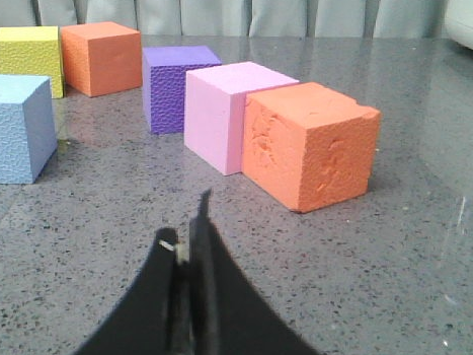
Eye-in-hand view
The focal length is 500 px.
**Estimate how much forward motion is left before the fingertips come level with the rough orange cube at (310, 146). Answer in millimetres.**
170 millimeters

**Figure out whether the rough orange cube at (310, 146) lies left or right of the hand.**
Right

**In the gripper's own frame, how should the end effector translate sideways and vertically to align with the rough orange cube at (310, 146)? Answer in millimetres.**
Right by 73 millimeters, then down by 41 millimeters

